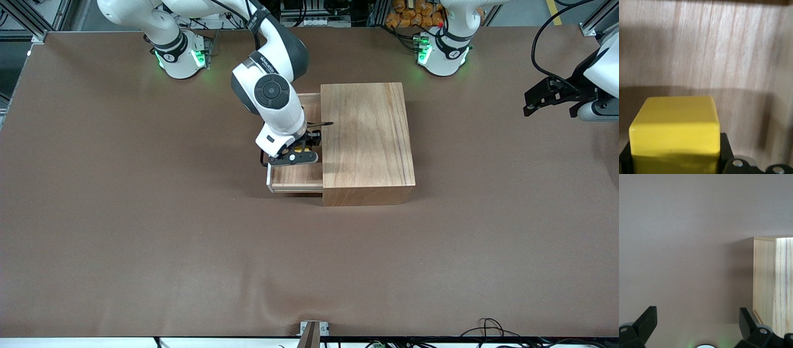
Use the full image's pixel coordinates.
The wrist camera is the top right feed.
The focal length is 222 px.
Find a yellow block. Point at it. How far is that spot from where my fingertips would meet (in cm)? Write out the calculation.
Where the fingertips would meet: pixel (679, 143), depth ≈ 16.4 cm
Yellow block: pixel (674, 141), depth ≈ 11.9 cm
Ahead = object depth - fingertip depth = 11.9 - 16.4 = -4.5 cm
Right of the fingertips ≈ 0.0 cm
Down from the fingertips ≈ -1.7 cm
Straight-line distance = √(ahead² + right² + down²) = √((-4.5)² + 0.0² + (-1.7)²) = 4.8 cm
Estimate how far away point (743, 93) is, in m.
0.198
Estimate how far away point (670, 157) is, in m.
0.120
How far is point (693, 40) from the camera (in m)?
0.189
